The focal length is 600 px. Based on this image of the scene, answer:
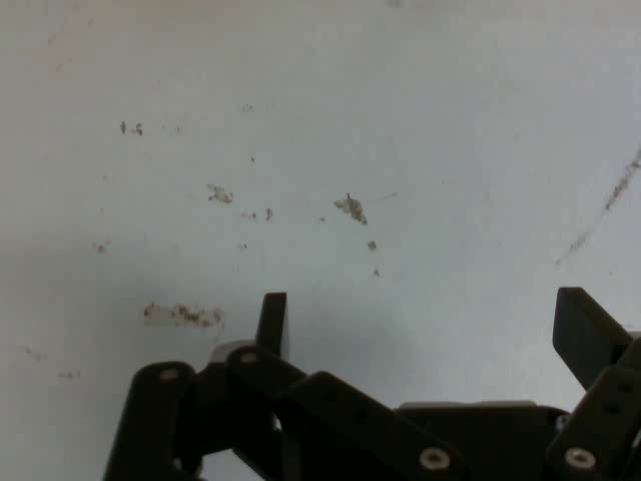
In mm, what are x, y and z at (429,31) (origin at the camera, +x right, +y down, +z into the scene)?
(64, -123, 360)

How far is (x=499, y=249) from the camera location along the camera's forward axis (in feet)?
1.097

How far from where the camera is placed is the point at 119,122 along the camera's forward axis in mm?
357

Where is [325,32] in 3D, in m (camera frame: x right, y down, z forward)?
(0.002, -0.124, 0.363)

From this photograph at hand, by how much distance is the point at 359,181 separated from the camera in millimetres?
345

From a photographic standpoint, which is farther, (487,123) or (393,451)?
(487,123)

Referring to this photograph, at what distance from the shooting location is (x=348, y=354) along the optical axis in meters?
0.327

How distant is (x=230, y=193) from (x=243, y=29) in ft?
0.334

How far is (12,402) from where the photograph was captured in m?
0.329

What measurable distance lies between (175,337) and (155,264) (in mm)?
43

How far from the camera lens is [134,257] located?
0.342 meters

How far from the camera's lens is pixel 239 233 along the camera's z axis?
342mm

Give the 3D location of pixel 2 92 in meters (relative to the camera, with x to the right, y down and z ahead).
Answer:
(-0.189, -0.087, 0.363)

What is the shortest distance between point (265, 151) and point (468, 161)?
0.380 ft

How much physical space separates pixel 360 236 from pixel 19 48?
0.235 m

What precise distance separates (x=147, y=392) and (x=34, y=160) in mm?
277

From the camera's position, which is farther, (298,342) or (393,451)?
(298,342)

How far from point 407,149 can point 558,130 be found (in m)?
0.086

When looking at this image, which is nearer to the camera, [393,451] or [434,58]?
[393,451]

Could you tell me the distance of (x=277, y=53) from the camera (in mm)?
361

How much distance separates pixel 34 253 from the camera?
34.5cm
